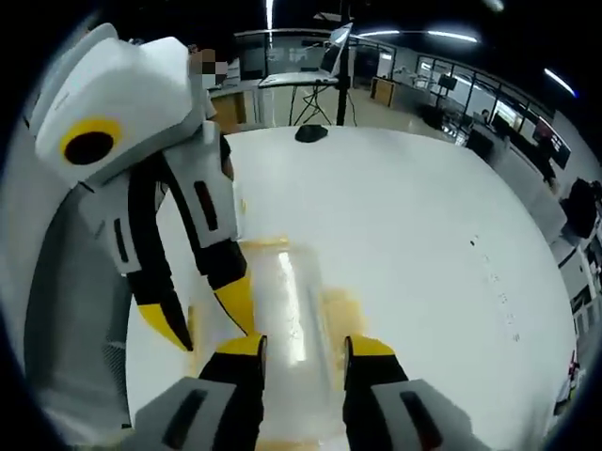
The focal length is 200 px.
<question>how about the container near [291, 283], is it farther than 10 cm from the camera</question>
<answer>yes</answer>
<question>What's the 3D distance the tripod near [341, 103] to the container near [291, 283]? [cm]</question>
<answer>84.0</answer>
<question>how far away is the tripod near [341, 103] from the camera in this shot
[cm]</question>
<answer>72.2</answer>
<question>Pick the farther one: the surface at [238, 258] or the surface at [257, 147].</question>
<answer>surface at [257, 147]</answer>
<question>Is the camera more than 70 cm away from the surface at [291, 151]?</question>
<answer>no</answer>
